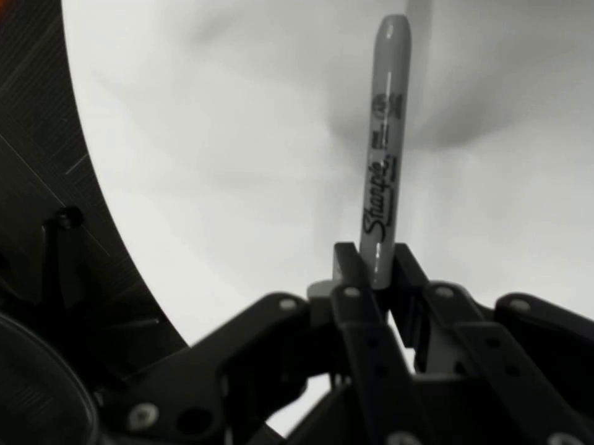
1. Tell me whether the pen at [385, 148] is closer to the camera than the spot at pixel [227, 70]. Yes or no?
Yes.
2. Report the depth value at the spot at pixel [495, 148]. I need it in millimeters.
About 203mm.
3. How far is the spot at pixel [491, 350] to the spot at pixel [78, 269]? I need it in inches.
About 53.6in.
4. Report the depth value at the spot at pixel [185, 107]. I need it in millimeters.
About 230mm.
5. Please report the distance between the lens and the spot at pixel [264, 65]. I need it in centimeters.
About 21.2cm.
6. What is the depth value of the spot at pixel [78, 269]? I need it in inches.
About 50.4in.
